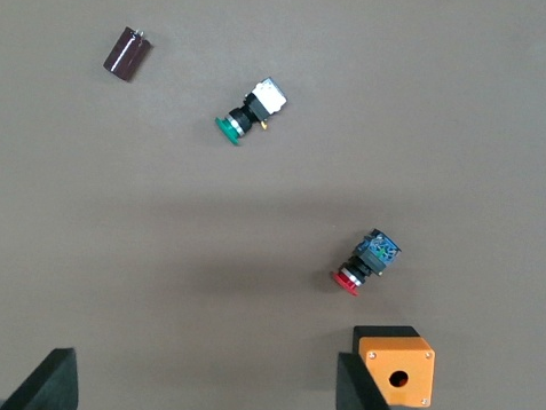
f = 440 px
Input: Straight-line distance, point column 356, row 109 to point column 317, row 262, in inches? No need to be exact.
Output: 7 inches
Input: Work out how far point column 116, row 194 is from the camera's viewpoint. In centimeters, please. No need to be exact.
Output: 52 centimeters
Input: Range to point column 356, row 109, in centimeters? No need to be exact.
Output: 52 centimeters
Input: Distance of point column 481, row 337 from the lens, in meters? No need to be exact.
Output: 0.58 meters
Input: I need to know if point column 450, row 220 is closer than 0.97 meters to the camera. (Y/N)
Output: Y
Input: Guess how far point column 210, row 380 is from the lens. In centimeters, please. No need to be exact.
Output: 57 centimeters
